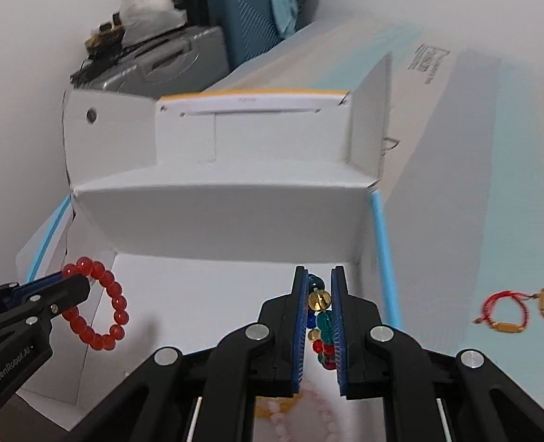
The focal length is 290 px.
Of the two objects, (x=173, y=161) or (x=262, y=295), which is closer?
(x=262, y=295)

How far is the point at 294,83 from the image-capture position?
0.668 metres

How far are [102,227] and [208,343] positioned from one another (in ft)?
0.632

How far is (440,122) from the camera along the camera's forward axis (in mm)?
508

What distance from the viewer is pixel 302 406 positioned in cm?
23.1

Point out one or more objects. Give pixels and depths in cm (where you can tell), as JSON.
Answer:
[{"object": "pink bead bracelet", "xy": [309, 425]}, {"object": "striped bed", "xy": [481, 180], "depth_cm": 38.7}]

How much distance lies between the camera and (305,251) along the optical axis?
1.034ft

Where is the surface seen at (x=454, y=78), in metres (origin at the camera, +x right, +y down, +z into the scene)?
(0.494, -0.400, 0.627)

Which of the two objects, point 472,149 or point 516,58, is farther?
point 516,58

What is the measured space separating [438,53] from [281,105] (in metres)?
0.665

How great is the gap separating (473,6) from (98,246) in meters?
1.224

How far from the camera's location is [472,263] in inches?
11.57

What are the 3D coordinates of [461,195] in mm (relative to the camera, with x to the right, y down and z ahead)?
(280, -35, 371)

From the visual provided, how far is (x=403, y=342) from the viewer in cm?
6.6

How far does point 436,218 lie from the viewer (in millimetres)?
350

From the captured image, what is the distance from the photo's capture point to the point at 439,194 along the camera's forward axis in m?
0.379

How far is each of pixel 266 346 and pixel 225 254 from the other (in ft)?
0.879

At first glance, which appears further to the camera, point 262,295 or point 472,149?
point 472,149
